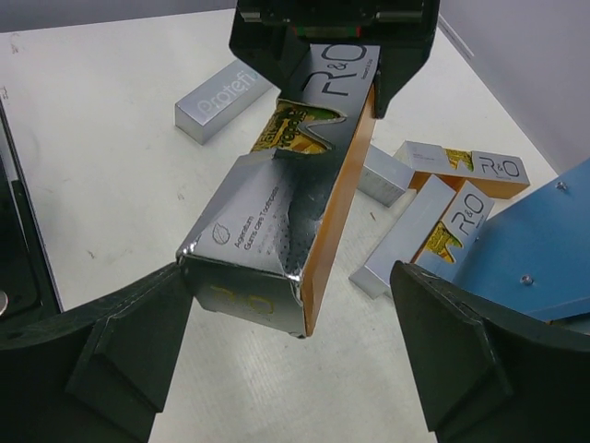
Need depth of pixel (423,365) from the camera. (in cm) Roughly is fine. 12 centimetres, roughly.
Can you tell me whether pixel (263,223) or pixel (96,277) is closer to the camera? Pixel (263,223).
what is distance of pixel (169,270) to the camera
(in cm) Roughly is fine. I'd estimate 13 centimetres.
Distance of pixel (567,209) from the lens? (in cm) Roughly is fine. About 32 centimetres from the camera.
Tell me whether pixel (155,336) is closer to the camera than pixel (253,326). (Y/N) Y
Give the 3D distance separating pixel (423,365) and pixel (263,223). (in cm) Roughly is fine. I get 7 centimetres.
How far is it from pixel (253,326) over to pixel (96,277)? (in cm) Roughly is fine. About 16 centimetres, straight-line.
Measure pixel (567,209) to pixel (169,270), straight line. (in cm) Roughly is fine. The distance is about 35 centimetres.
